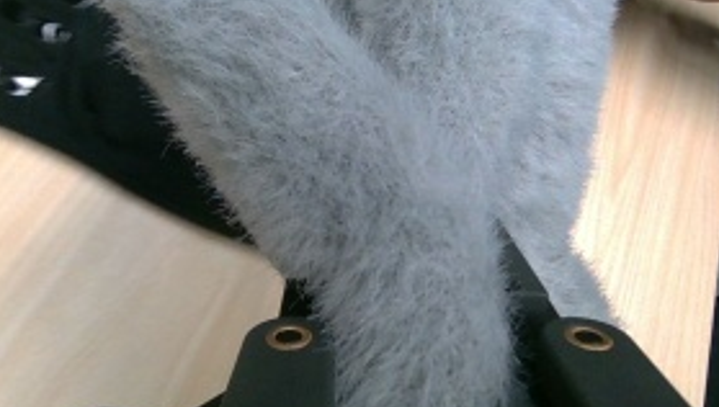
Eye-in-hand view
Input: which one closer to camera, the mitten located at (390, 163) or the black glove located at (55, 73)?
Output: the mitten
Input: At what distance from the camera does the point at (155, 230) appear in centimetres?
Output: ~24.4cm
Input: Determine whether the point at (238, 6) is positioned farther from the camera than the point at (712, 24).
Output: no
